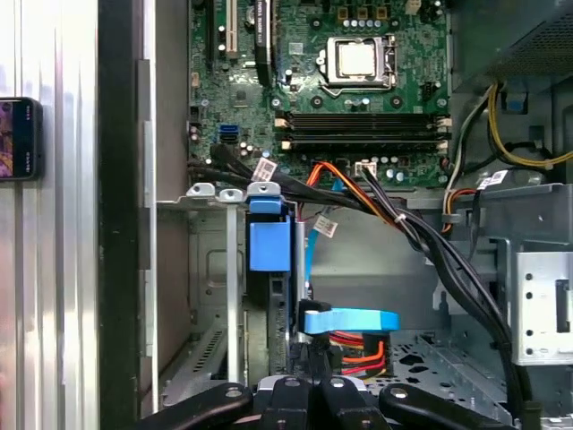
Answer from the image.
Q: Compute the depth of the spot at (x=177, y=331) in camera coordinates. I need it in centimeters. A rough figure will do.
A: 29 centimeters
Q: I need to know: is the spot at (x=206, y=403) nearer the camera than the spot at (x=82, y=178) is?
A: yes
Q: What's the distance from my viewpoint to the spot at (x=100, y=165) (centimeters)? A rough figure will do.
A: 17 centimeters
